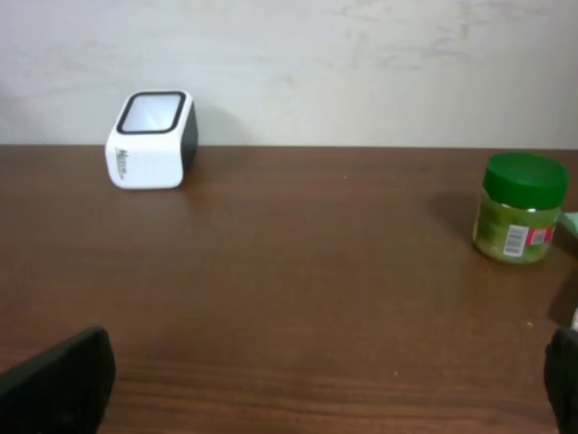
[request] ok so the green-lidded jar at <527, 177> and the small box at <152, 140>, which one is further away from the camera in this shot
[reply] The small box.
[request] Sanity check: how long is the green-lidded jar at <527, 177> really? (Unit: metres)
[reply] 0.098 m.
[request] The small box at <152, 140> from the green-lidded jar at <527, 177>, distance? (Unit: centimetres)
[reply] 40.1 cm.
